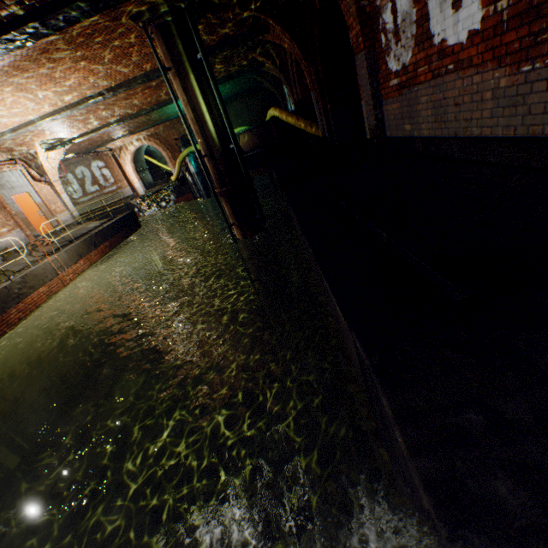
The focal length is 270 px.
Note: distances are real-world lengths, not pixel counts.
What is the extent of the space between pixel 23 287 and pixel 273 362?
9.18 metres

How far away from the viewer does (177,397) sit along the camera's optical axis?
9.49 metres

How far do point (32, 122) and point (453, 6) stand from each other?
40.2 ft

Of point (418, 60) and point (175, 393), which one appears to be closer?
point (418, 60)

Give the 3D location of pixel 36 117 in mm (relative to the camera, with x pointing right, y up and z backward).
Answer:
(-8055, 5298, -9289)

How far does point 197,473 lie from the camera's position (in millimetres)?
7160

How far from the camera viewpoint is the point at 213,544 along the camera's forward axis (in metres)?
5.75

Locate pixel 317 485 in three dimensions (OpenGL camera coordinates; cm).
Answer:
(90, -438, -568)

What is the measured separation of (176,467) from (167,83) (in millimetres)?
10161

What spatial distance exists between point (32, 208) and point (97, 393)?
32.7ft

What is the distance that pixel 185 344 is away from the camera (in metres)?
12.4

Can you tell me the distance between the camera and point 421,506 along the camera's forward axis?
1.23 metres

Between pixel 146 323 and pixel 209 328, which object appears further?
pixel 146 323

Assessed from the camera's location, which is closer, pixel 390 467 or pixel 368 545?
pixel 390 467

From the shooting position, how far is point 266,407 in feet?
26.3

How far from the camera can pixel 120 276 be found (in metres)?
15.1

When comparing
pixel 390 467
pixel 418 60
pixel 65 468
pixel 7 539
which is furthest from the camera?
pixel 65 468

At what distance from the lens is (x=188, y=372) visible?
10695 mm

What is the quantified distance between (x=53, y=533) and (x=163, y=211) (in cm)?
2096

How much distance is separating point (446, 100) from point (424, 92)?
544 mm

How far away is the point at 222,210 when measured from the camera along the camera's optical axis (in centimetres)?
848

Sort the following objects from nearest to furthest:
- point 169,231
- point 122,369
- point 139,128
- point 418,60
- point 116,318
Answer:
point 418,60 < point 122,369 < point 116,318 < point 139,128 < point 169,231

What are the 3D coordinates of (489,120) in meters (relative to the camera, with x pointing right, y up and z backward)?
(2.42, 1.73, -3.08)
